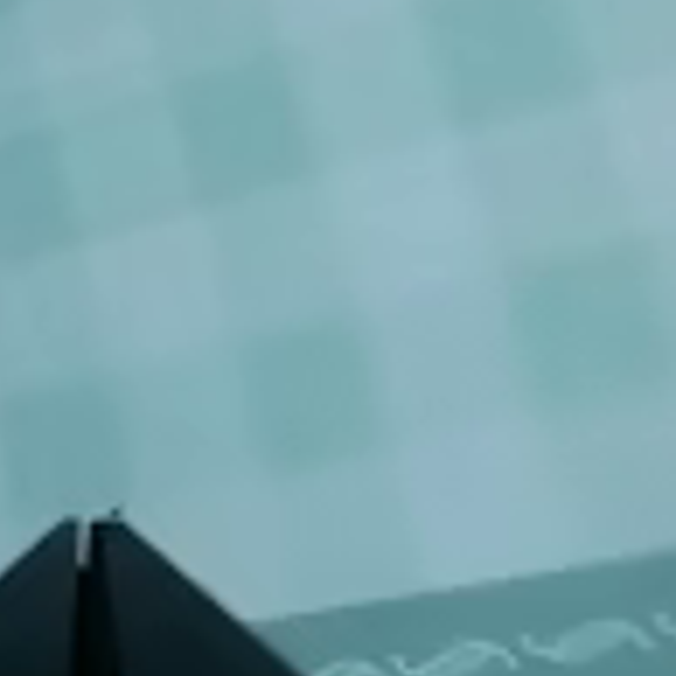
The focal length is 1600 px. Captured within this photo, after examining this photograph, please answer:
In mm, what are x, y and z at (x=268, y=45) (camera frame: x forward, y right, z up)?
(488, -21, 89)

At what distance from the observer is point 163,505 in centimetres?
48.6

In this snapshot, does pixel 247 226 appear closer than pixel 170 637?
No

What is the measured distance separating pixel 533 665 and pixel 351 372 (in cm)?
9.5

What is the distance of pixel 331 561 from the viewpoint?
474mm

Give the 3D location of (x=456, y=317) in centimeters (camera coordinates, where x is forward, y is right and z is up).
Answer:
(47.1, 3.3, 0.6)

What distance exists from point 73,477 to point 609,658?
6.43 inches

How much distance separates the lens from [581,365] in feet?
1.519

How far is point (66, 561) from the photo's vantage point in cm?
17.8

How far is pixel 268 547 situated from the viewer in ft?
1.569

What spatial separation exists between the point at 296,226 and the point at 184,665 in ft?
1.109

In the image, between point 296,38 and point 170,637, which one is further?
point 296,38

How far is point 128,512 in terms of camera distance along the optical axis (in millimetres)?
489

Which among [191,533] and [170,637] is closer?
[170,637]

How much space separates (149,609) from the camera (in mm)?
165

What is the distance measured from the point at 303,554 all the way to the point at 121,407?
0.071 meters

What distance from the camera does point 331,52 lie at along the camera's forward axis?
1.586ft

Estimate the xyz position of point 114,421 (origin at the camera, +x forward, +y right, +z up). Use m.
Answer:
(0.491, -0.068, -0.026)

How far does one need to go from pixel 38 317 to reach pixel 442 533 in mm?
140

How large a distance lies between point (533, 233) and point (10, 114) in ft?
0.553

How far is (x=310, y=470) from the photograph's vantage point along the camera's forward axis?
47.7 cm
